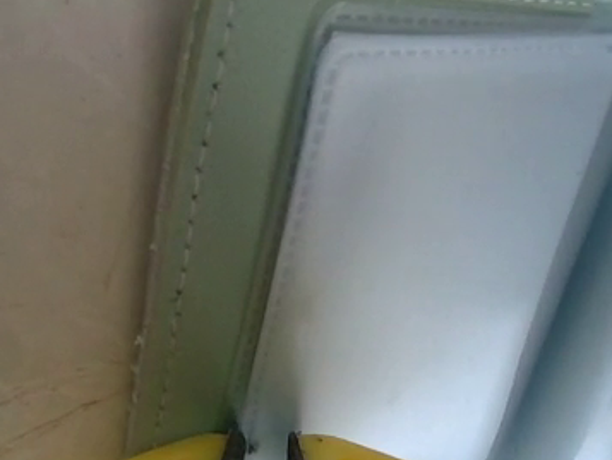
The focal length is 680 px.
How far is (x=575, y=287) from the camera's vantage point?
0.120 meters

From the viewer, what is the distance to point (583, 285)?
119 millimetres

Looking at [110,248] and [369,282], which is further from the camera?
[369,282]

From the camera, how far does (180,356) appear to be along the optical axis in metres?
0.081

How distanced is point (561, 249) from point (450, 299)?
25 millimetres

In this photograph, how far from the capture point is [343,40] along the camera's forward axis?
71 millimetres

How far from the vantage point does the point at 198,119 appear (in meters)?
0.067

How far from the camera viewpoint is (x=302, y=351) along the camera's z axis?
8.9cm

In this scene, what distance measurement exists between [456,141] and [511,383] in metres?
0.057

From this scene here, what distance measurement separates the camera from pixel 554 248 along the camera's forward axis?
0.112 metres

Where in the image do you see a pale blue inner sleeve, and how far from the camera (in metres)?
[456, 246], 0.097 metres

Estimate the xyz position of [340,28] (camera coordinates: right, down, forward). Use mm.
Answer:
(4, -21, 71)

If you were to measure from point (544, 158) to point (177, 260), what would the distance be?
0.183 ft

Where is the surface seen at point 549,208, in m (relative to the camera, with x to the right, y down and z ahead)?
(0.037, -0.003, 0.105)

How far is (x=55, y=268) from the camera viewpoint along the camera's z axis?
2.64 inches

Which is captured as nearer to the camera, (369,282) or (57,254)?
(57,254)

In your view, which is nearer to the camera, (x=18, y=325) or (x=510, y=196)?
(x=18, y=325)

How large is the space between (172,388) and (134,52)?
0.138 feet
